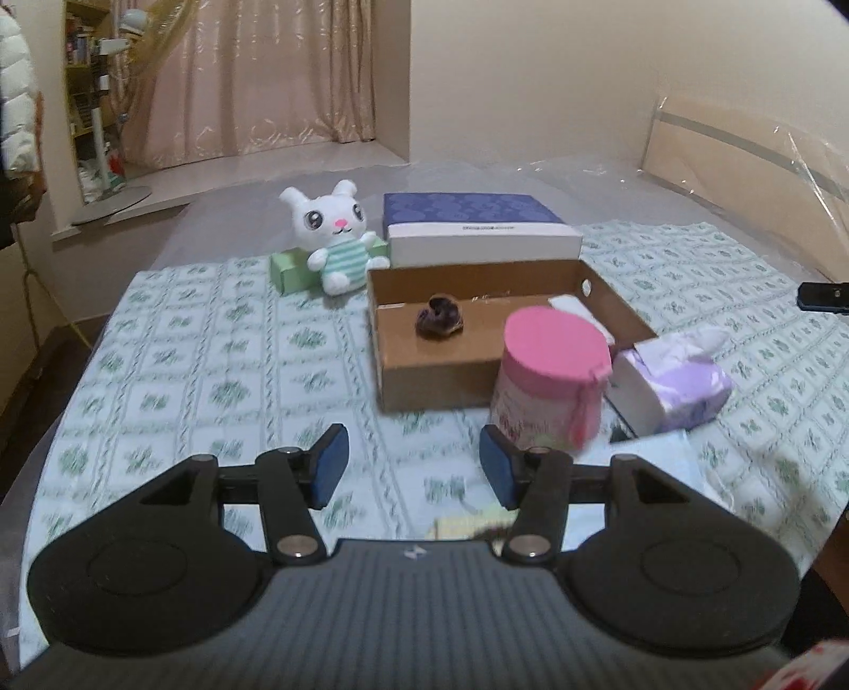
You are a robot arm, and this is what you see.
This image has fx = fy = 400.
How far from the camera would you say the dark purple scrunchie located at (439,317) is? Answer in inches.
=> 19.8in
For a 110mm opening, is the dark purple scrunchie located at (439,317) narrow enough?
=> yep
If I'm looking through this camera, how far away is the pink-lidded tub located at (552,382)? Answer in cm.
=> 27.9cm
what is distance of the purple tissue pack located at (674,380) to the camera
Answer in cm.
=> 35.2cm
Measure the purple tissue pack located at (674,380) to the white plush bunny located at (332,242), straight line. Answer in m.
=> 0.484m
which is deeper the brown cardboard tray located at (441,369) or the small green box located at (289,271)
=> the small green box
